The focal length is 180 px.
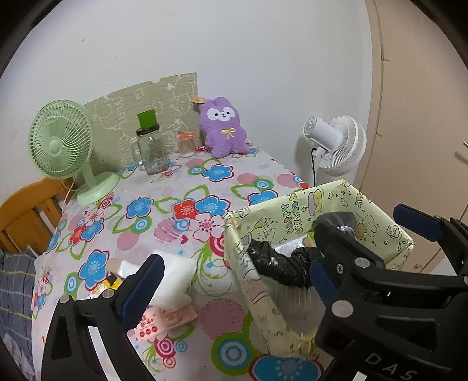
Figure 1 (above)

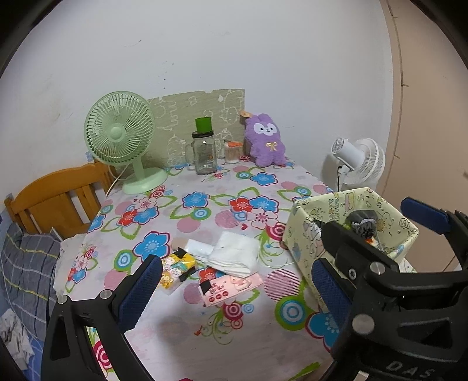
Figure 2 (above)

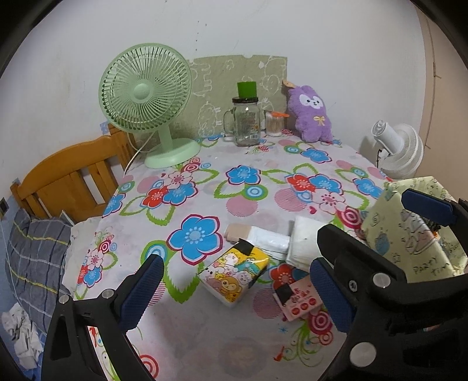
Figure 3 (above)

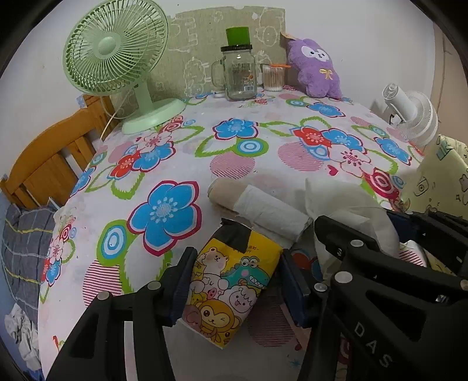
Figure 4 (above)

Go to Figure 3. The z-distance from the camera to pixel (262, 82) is 51 cm.
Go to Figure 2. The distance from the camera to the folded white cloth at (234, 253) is 26 cm.
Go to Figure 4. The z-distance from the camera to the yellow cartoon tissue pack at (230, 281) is 10 cm.
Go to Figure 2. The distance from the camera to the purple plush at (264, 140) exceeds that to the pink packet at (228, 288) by 36 cm.
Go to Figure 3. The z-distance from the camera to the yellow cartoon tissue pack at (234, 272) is 19 cm.
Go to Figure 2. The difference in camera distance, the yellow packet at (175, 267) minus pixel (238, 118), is -40 cm.
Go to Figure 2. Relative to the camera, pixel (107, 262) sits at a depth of 29 cm.
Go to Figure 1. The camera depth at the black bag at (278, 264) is 17 cm.
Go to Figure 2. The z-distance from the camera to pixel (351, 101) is 71 cm.
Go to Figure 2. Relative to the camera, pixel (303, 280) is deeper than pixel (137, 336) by 8 cm.
